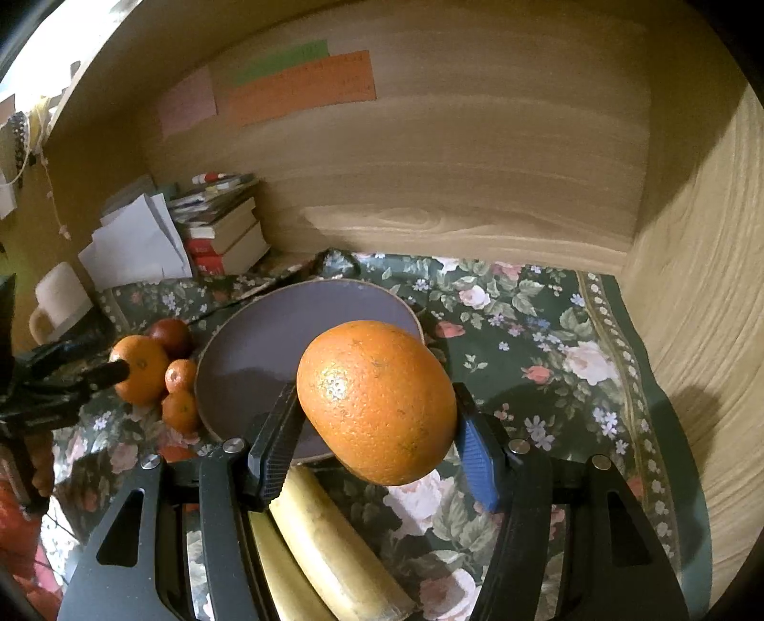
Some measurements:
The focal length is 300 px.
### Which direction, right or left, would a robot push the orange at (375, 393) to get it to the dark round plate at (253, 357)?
Left

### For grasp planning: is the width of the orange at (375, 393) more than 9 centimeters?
No

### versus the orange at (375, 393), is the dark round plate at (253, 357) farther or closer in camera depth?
Farther

